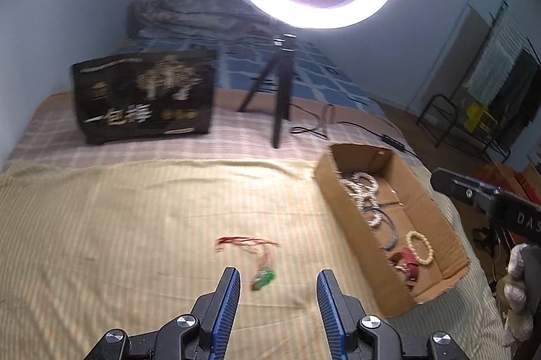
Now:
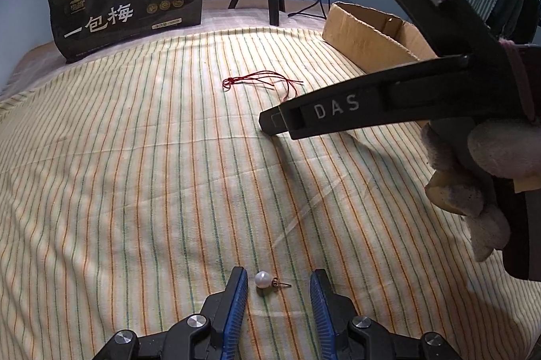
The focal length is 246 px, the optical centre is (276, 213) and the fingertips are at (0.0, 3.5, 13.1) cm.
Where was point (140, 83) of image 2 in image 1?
[152, 219]
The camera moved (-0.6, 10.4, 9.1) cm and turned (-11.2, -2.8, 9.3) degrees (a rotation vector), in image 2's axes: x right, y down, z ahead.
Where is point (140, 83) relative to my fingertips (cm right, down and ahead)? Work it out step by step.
Match in image 1: (152, 219)
Lens distortion: too large to triangulate
Depth by eye ~ 18.8 cm
Right of the camera ~ -13.4 cm
Down from the camera ~ -12.8 cm
Offset = (right, down, depth) - fingertips = (-13.4, -12.8, 18.8) - (0.0, 3.5, 13.1) = (-13.4, -16.3, 5.7) cm
If I closed now, would that point be between the fingertips? no
